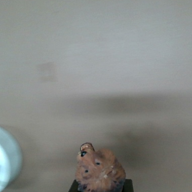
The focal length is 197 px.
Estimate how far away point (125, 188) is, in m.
0.143
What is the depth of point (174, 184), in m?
0.328
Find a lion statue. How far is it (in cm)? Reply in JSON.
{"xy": [101, 172], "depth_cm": 13.0}
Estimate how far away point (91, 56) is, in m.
0.292
